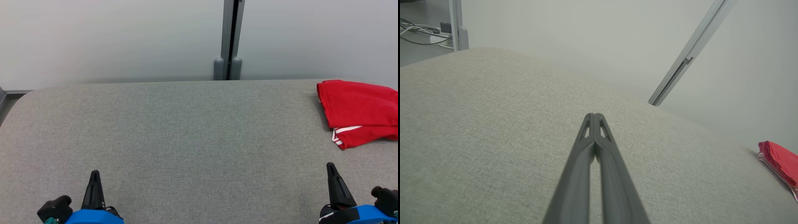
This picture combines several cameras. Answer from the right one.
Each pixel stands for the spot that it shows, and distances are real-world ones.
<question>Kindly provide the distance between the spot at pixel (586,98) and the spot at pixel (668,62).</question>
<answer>0.496 m.</answer>
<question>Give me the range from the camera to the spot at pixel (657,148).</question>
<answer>0.282 m.</answer>
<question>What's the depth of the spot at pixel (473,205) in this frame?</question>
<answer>0.137 m.</answer>
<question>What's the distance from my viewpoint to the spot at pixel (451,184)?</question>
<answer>0.142 m.</answer>
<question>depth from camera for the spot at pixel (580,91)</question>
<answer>0.362 m.</answer>
